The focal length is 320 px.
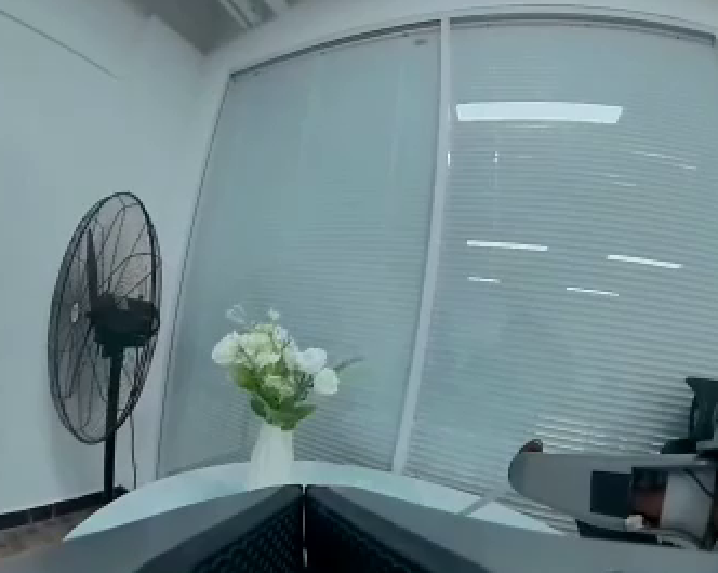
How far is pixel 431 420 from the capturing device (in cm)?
90.7

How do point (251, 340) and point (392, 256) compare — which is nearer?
point (251, 340)

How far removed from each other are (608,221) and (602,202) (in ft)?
0.201

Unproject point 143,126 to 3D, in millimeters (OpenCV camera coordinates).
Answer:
(-1040, -836, 1359)

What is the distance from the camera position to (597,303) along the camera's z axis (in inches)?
32.54

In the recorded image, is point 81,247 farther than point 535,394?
Yes

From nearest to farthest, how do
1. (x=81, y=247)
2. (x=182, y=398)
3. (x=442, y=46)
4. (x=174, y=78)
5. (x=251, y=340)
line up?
(x=251, y=340), (x=81, y=247), (x=442, y=46), (x=182, y=398), (x=174, y=78)

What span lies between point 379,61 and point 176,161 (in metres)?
1.125

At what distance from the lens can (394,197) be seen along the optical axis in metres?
1.094

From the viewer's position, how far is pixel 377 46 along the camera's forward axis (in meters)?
1.259

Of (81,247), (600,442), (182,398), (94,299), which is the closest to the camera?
(600,442)

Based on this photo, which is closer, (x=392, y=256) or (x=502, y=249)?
(x=502, y=249)

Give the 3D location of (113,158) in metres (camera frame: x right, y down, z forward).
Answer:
(-1.110, -0.630, 1.233)

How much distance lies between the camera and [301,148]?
1278 mm

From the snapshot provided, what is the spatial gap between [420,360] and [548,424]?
0.405 meters

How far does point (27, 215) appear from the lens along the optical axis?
900 mm

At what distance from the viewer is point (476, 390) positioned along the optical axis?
88.7 cm

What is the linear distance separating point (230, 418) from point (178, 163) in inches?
52.06

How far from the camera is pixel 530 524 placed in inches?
25.10

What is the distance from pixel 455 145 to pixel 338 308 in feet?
2.187

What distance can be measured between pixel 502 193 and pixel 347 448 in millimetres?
937

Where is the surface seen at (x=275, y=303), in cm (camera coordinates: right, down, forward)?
(-30.5, 6.1, 117.2)

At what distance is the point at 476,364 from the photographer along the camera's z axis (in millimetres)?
903
